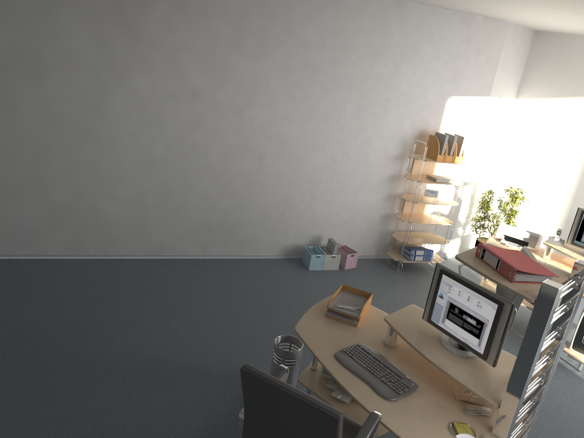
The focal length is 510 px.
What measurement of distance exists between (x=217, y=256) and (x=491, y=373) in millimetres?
3597

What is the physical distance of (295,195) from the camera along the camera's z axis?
5779mm

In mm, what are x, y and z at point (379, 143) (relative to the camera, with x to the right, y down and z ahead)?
(1017, -878, 5875)

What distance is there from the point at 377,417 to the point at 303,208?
363cm

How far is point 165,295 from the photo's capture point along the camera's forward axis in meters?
4.78

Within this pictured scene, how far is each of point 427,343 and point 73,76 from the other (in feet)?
12.7

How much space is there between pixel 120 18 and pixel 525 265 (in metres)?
4.00

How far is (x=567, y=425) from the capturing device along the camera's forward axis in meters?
3.80

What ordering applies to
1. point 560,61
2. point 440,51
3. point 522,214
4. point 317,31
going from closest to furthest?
point 317,31 < point 440,51 < point 560,61 < point 522,214

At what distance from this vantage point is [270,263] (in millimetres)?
5800

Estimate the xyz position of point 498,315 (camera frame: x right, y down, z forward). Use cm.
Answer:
(107, 50, 263)

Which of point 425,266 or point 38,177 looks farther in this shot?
point 425,266

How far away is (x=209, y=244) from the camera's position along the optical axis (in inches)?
223

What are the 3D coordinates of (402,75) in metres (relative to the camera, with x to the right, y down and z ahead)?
(1.24, -1.61, 5.66)

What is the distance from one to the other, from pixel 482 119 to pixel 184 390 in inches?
186

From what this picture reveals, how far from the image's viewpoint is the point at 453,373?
2.66 metres

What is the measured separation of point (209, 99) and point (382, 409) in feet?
11.8

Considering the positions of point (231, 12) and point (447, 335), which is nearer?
point (447, 335)

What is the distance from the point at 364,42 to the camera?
17.7 ft

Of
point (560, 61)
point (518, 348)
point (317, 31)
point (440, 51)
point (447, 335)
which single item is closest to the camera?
point (447, 335)

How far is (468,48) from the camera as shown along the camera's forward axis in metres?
5.79

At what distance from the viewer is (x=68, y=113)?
474cm

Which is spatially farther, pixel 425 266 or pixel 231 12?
pixel 425 266
